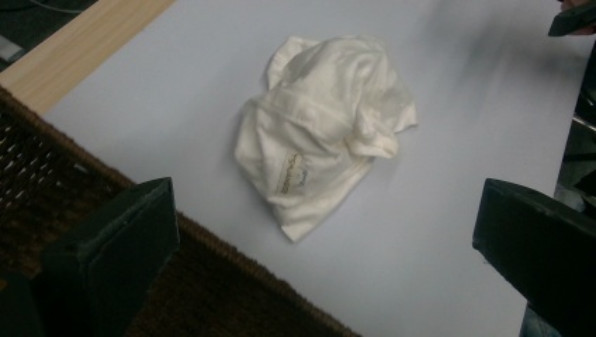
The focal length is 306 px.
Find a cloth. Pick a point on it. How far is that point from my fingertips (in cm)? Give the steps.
Where the fingertips would meet: at (324, 188), depth: about 11.4 cm
Cloth: at (324, 126), depth: about 24.8 cm
Ahead = object depth - fingertip depth = 24.8 - 11.4 = 13.4 cm
Right of the fingertips: about 1.1 cm
Down from the fingertips: about -4.1 cm
Straight-line distance = sqrt(ahead^2 + right^2 + down^2) = sqrt(13.4^2 + 1.1^2 + (-4.1)^2) = 14.1 cm
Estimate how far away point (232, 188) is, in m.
0.31
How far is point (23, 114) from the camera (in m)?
0.18
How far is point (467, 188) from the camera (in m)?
0.33
